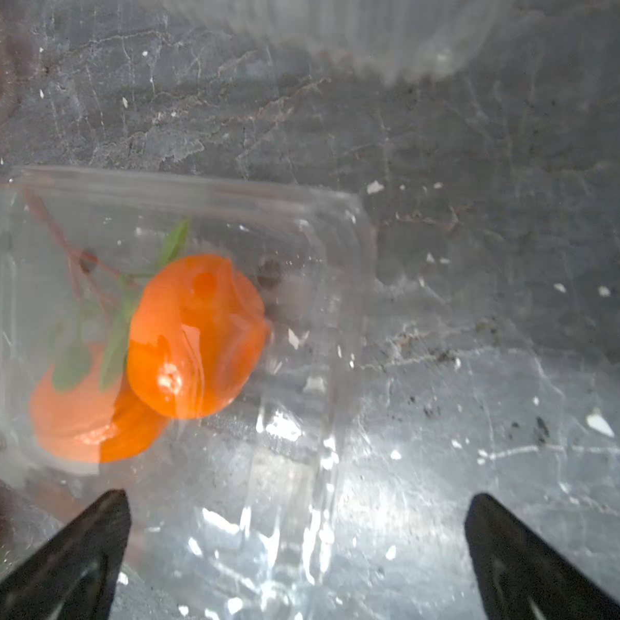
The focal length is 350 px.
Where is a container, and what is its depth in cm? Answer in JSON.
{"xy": [232, 483], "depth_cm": 19.3}
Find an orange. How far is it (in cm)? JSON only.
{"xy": [201, 330], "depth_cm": 13.0}
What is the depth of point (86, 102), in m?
0.21
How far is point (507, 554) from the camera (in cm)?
8.0
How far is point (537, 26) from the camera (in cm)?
12.5
